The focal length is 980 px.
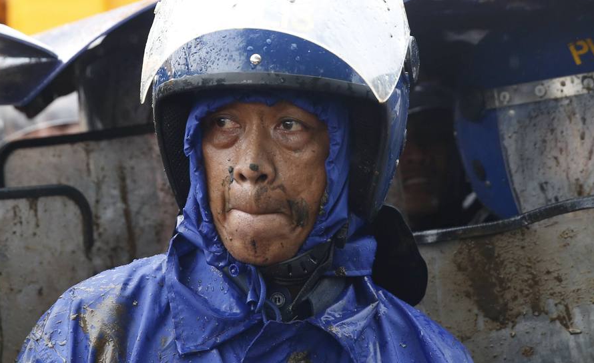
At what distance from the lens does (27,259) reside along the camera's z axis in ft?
7.95

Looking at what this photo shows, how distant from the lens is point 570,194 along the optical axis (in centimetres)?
248

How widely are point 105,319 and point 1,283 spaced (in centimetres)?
85

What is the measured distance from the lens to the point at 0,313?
237cm

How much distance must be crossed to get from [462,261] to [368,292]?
60cm

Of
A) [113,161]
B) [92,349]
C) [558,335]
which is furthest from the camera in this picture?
[113,161]

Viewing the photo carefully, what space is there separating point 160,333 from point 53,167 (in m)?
1.39

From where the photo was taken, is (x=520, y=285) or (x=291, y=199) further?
(x=520, y=285)

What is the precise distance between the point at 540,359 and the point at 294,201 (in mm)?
885

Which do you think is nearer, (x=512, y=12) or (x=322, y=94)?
(x=322, y=94)

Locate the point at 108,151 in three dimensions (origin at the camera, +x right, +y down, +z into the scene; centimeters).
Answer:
(-55, -9, 283)

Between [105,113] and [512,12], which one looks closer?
[512,12]

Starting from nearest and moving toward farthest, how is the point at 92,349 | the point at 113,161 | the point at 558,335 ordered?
the point at 92,349
the point at 558,335
the point at 113,161

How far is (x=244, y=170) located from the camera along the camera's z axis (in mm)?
1613

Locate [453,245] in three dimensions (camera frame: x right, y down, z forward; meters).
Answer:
(0.36, 0.15, 2.31)

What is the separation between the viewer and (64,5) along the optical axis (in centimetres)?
376

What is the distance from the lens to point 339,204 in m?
1.72

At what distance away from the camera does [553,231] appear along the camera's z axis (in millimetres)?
2275

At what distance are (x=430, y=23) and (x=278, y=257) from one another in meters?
1.04

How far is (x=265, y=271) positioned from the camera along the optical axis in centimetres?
169

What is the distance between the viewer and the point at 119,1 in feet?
12.5

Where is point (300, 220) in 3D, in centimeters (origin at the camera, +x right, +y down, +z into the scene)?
(0, 7, 166)

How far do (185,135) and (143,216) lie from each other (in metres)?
1.12
